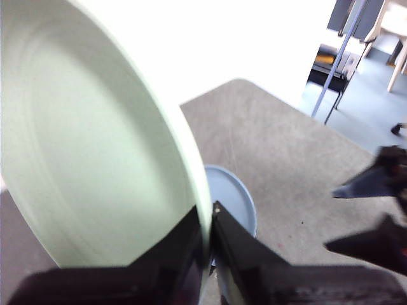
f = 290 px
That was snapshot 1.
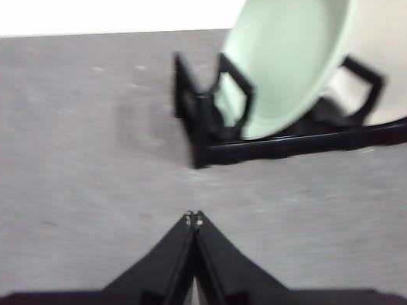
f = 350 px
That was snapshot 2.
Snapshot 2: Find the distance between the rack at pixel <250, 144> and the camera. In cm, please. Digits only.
34.9
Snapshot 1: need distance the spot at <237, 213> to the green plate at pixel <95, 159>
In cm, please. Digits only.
40.6
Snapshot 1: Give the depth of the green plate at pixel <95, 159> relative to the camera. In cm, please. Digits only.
18.2
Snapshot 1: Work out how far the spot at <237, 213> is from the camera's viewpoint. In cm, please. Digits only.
55.1
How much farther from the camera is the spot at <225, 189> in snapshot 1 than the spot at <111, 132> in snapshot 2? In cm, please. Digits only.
17.2
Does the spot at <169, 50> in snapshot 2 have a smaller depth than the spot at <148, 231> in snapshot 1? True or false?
False.
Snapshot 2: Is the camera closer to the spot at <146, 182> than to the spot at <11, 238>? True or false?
False.
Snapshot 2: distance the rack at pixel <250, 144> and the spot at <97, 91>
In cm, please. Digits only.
23.8
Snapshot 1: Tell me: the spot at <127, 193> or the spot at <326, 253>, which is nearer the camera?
spot at <127, 193>
